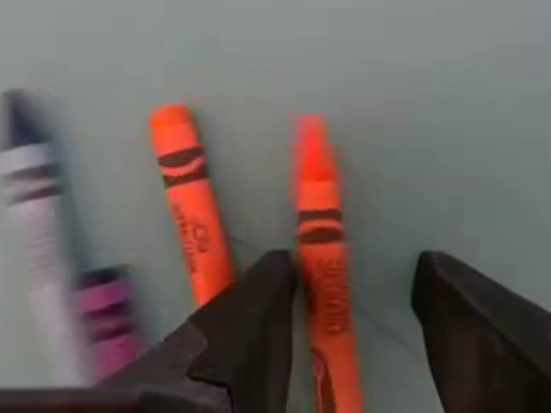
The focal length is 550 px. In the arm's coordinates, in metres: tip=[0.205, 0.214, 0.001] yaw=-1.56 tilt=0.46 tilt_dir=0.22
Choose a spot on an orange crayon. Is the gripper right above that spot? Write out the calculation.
Orange crayon: pixel (326, 296)
Spot straight below the gripper: (356, 277)
Offset right in the picture ≈ -0.006 m
Offset up in the picture ≈ -0.004 m
Picture right, in the arm's axes = (cos(yaw), sin(yaw)) = (cos(-1.56), sin(-1.56)) = (0.011, -1.000)
Picture up, in the arm's axes = (-sin(yaw), cos(yaw)) = (1.000, 0.011)
Move = offset right × picture right + offset up × picture up = -0.006 × (0.011, -1.000) + (-0.004) × (1.000, 0.011) = (-0.004, 0.006) m
New position = tip + move = (0.205, 0.214) + (-0.004, 0.006) = (0.201, 0.220) m
Length of the move = √((-0.004)² + 0.006²) = 0.007 m
Lined up (within 0.02 m)? 0.007 < 0.02, so yes
